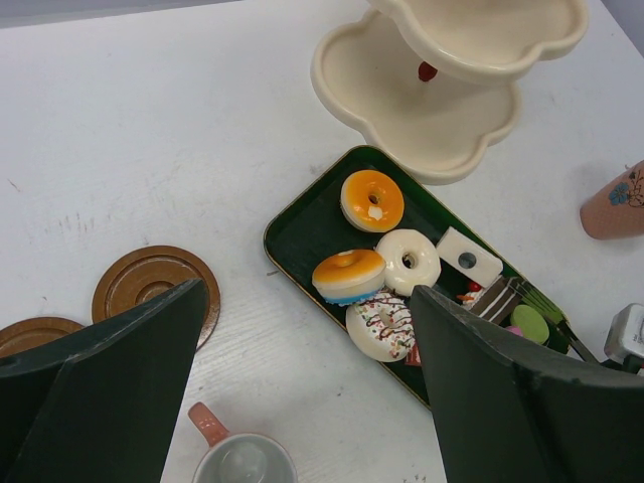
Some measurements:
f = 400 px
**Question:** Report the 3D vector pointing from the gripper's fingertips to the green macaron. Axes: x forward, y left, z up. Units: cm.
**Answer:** (26.8, -22.2, -5.9)

